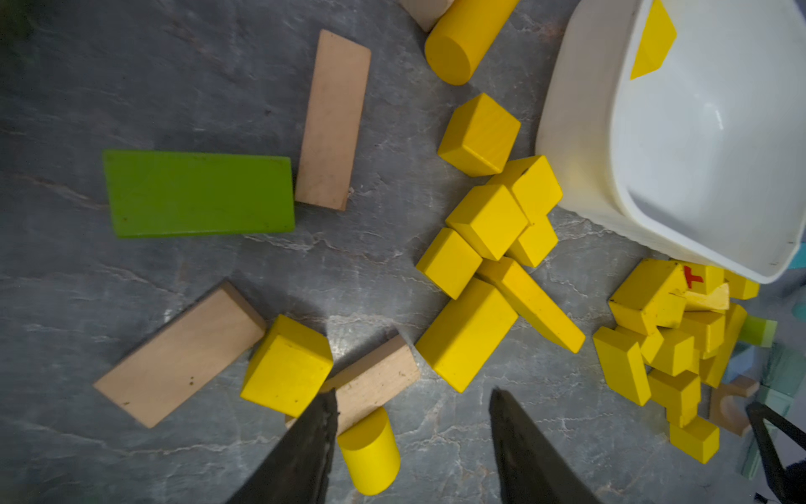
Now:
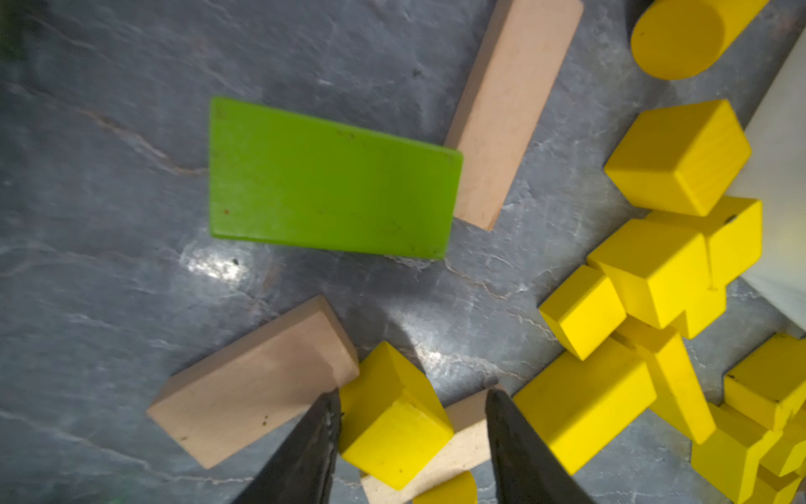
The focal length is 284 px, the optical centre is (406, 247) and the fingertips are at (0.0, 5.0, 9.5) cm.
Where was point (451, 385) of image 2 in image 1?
[357, 341]
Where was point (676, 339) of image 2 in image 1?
[515, 267]
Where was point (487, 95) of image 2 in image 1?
[313, 118]
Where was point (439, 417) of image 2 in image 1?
[316, 352]
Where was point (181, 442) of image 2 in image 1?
[125, 406]
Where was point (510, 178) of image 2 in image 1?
[348, 171]
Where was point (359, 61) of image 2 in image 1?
[222, 111]
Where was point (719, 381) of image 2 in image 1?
[606, 307]
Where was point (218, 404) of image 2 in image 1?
[150, 372]
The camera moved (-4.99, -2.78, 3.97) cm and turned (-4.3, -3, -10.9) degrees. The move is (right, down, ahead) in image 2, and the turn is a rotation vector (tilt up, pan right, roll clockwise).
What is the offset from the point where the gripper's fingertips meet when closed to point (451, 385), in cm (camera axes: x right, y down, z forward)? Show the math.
Same point in image 1: (357, 341)
Lens distortion: small
With the camera's turn undone = (357, 341) rotated by (4.3, 3, 10.9) degrees = (359, 308)
Disparity in x = 359 - 451 = -92 px
Pixels from centre = 359 - 406 = -47 px
Depth = (focal length * move right - pixels from centre * move ahead) / disparity = (284 * (-4.99) - (-47) * 3.97) / (-92) = (-1417.16 - (-186.59)) / (-92) = -1230.57 / (-92) = 13.4 cm
Right of the camera ~ 2.1 cm
Down from the camera ~ 6.1 cm
From the fingertips = (right, down, depth) - fingertips = (2.1, 6.1, 13.4) - (0.0, 5.0, 9.5) = (2.1, 1.1, 3.9) cm
Between the fingers? no
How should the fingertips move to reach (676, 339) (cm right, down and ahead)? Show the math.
Same point in image 1: (515, 267)
Lens distortion: small
With the camera's turn undone = (515, 267) rotated by (4.3, 3, 10.9) degrees = (528, 268)
Disparity in x = 528 - 676 = -148 px
Pixels from centre = 528 - 406 = 122 px
Depth = (focal length * move right - pixels from centre * move ahead) / disparity = (284 * (-4.99) - 122 * 3.97) / (-148) = (-1417.16 - 484.34) / (-148) = -1901.5 / (-148) = 12.8 cm
Right of the camera ~ 12.2 cm
Down from the camera ~ 3.9 cm
From the fingertips = (right, down, depth) - fingertips = (12.2, 3.9, 12.8) - (0.0, 5.0, 9.5) = (12.2, -1.1, 3.3) cm
Between the fingers? no
